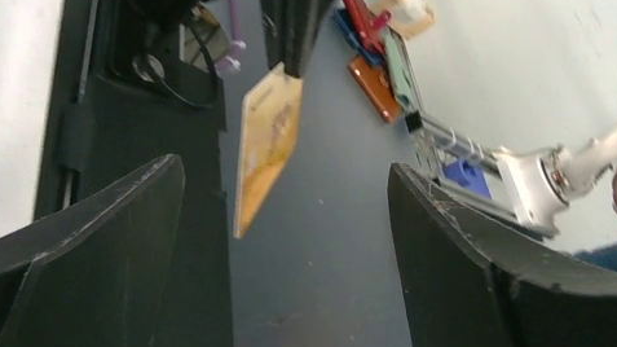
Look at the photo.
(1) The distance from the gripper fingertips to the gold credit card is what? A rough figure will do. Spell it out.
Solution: Thirty-five millimetres
